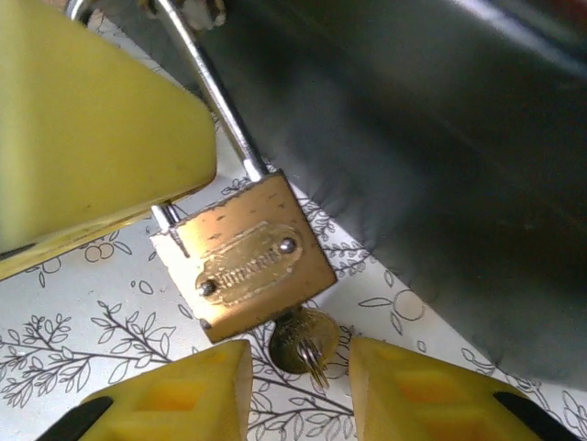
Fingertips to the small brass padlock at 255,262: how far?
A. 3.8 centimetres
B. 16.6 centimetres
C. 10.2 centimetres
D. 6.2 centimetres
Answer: A.
